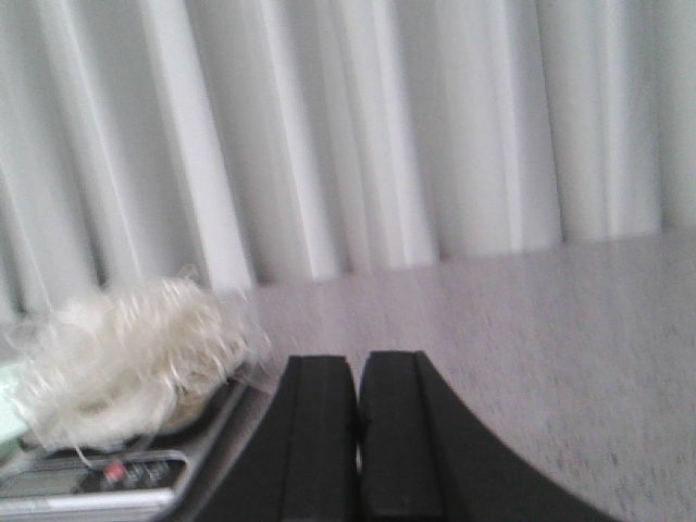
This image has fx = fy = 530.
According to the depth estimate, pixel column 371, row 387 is 9.5 cm from the camera.
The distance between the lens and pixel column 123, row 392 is 36.1 cm.
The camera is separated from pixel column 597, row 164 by 70.0 cm.
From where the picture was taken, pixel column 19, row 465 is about 36.8 cm away.
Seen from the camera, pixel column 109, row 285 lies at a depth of 81.5 cm.
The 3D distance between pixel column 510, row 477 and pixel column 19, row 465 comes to 40.5 cm.
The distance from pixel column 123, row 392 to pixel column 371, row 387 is 31.4 cm.
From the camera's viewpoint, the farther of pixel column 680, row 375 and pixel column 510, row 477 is pixel column 680, row 375.
